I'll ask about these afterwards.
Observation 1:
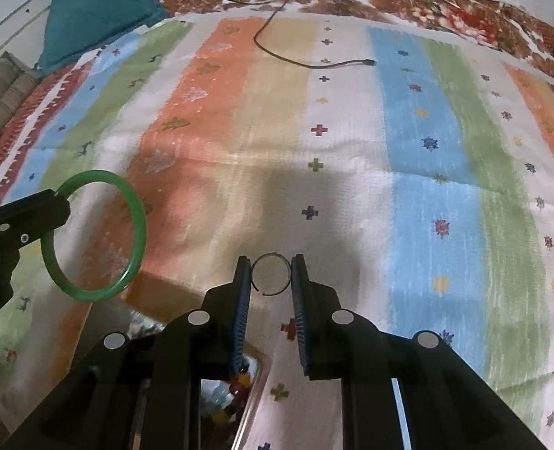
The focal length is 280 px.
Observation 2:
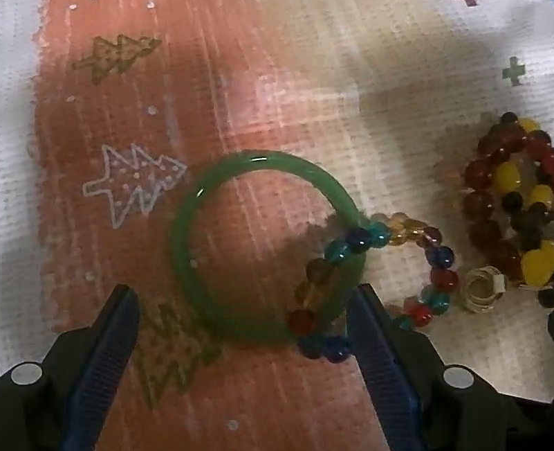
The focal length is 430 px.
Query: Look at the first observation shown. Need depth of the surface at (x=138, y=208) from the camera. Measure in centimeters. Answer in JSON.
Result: {"result_cm": 13.1}
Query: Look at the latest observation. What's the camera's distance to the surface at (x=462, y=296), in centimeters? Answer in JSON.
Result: {"result_cm": 16.1}
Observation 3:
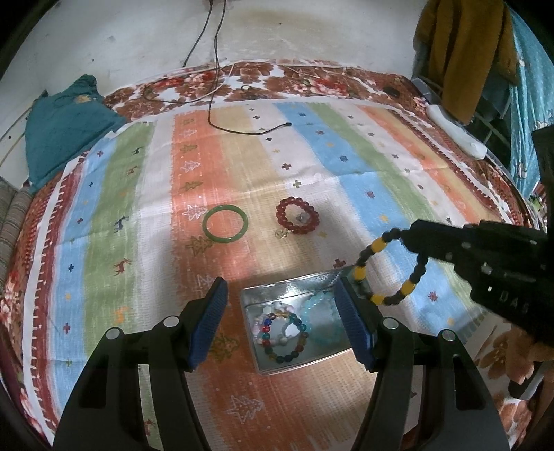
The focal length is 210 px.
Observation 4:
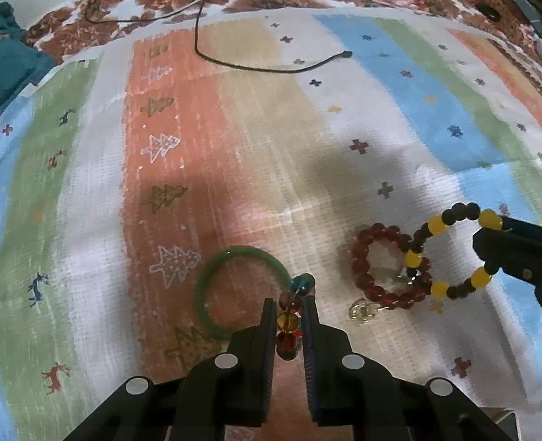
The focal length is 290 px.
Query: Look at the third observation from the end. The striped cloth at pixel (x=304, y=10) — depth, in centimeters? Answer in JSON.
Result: {"result_cm": 19.0}
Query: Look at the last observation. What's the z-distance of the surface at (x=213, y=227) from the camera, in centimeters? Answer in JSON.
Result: {"result_cm": 23.0}
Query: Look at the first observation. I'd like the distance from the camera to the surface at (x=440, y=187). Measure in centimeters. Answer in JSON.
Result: {"result_cm": 27.0}
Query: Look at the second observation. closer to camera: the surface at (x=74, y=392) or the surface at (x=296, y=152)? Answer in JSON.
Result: {"result": "surface at (x=74, y=392)"}
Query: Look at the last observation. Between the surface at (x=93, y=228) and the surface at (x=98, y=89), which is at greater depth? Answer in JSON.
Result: {"result": "surface at (x=98, y=89)"}
